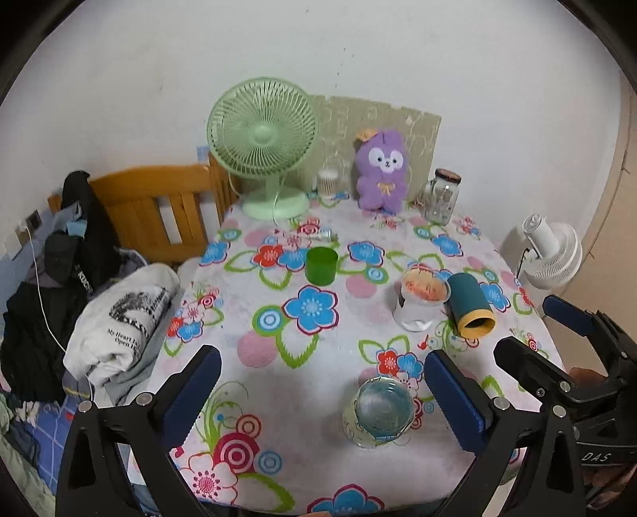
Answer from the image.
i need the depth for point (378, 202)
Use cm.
Its depth is about 59.6 centimetres.

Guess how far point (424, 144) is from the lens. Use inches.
Looks like 22.8 inches.

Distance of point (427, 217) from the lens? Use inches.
I'd estimate 23.7 inches.

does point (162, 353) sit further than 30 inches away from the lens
nope

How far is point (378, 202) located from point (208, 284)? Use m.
Close to 0.447 metres.

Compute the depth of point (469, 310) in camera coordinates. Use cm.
About 31.3 centimetres from the camera.

